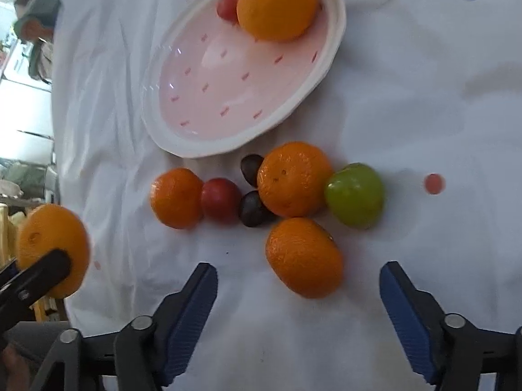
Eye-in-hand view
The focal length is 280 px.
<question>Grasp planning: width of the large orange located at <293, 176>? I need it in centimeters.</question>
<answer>I'd estimate 3.7cm.</answer>
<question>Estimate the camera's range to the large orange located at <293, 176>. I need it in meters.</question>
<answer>About 0.145m from the camera.</answer>
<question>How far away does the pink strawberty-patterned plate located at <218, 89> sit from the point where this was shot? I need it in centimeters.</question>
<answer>About 22.2cm from the camera.</answer>
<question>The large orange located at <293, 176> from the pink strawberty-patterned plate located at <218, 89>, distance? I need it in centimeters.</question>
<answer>About 13.1cm.</answer>
